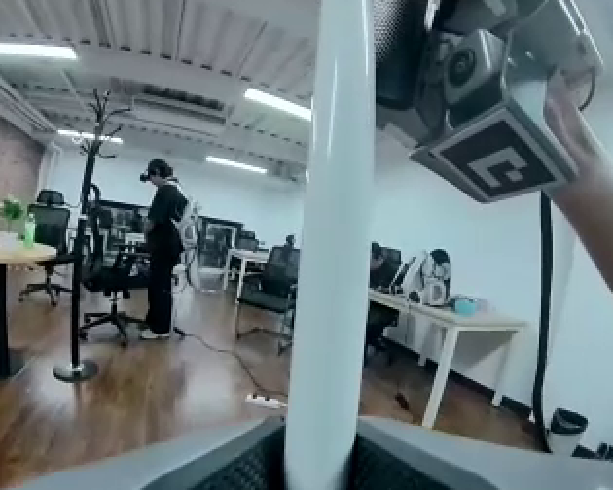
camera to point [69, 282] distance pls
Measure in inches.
About 125.2 in
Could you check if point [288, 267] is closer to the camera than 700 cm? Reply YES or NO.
YES
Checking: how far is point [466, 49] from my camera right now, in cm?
About 11.8 cm
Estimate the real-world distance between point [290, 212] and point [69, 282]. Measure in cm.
About 391.8 cm
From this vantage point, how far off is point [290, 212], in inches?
About 225.9 in
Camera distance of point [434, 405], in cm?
About 162.0 cm
